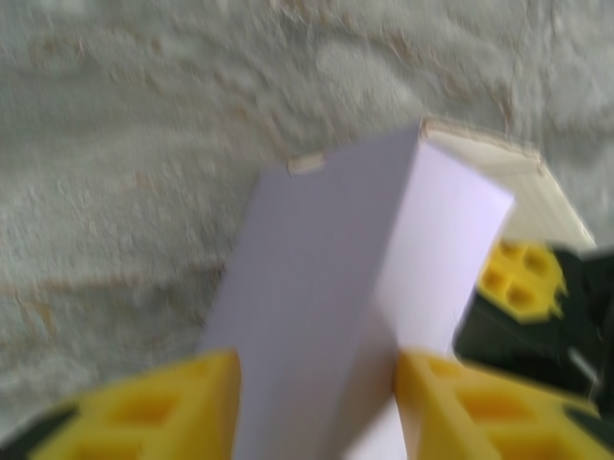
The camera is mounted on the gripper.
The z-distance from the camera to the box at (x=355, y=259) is 9 cm.
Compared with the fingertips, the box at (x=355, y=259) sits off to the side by 1 cm to the right.
